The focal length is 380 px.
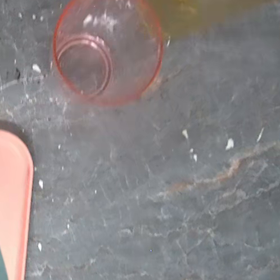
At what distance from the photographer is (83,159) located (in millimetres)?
372

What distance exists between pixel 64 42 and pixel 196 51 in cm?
13.7

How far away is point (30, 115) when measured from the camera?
0.353 m

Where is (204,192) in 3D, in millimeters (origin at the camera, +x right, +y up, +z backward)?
(58, -49, -417)

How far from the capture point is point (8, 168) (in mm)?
339

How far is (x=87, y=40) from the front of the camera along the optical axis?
0.373m

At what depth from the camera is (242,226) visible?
431 mm

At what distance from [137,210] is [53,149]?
0.331ft

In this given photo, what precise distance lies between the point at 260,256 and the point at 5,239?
0.260 m

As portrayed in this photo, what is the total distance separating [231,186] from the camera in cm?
42.8

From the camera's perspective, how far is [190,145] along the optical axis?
1.354ft

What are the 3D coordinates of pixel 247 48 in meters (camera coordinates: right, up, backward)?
(0.100, 0.088, -0.438)

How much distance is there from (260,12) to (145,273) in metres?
0.276

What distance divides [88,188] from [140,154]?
2.40 inches

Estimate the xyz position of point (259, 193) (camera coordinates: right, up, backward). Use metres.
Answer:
(0.111, -0.052, -0.439)

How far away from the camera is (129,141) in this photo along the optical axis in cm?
38.9

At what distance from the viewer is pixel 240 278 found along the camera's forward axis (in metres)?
0.429
